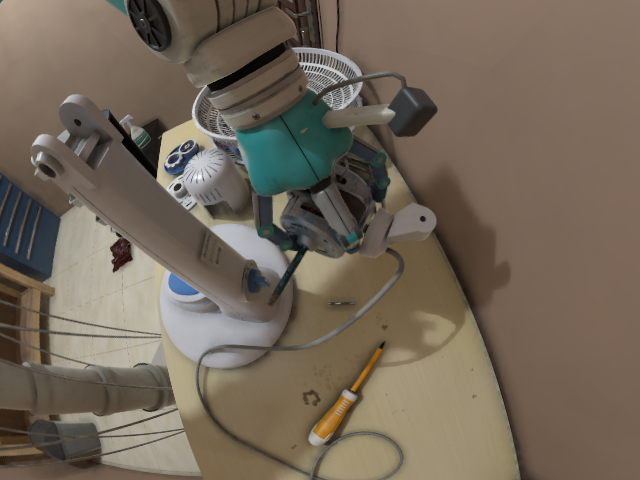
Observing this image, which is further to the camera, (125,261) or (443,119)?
(125,261)

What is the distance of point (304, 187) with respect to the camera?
152 millimetres

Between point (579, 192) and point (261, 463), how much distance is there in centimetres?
54.8

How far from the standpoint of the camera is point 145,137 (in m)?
1.323

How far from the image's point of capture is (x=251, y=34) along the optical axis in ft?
0.307

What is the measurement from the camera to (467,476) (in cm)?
24.3

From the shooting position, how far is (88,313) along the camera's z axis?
1248 millimetres

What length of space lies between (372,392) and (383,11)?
2.026ft

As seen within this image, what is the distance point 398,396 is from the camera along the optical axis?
1.078 ft

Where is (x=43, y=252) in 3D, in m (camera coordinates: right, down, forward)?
(-2.646, 0.120, 1.362)

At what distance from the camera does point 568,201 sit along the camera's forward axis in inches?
5.97

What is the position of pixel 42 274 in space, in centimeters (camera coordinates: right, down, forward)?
(-261.5, 32.5, 131.8)

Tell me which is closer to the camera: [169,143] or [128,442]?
[169,143]

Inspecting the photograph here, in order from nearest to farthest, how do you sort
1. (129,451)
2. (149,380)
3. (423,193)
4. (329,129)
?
(329,129)
(423,193)
(149,380)
(129,451)

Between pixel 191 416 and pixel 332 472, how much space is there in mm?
259

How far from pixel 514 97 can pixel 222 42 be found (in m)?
0.258

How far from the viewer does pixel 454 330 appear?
36.0 centimetres

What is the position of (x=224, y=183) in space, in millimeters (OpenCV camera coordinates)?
(-166, -98, 410)

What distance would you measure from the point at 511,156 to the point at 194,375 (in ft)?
1.845

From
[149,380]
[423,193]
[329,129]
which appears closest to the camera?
[329,129]

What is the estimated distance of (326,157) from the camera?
0.146 meters

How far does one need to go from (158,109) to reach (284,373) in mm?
1976

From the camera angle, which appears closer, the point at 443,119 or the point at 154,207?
the point at 154,207
